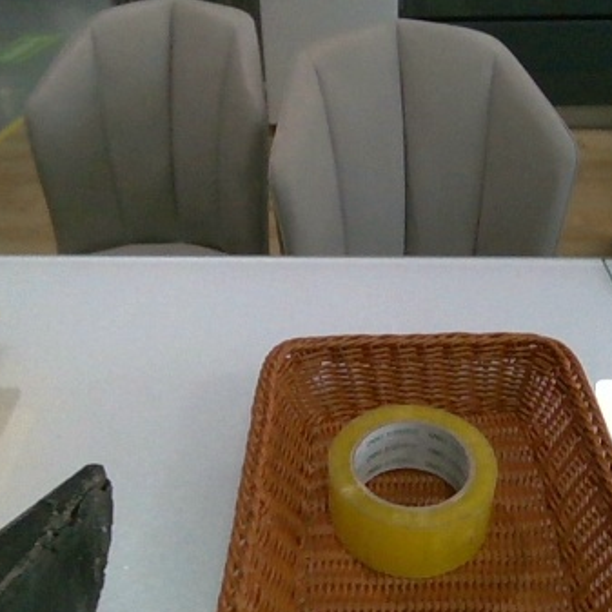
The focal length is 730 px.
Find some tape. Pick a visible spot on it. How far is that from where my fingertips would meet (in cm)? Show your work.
Where the fingertips would meet: pixel (405, 488), depth ≈ 10.0 cm
Tape: pixel (398, 540), depth ≈ 44.8 cm
Forward = object depth - fingertip depth = 44.8 - 10.0 = 34.8 cm
Right of the fingertips ≈ 2.3 cm
Down from the fingertips ≈ 11.0 cm
Total distance = √(forward² + right² + down²) = √(34.8² + 2.3² + 11.0²) = 36.6 cm
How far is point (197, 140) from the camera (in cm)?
140.8
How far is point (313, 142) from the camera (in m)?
1.10
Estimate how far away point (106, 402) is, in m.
0.64
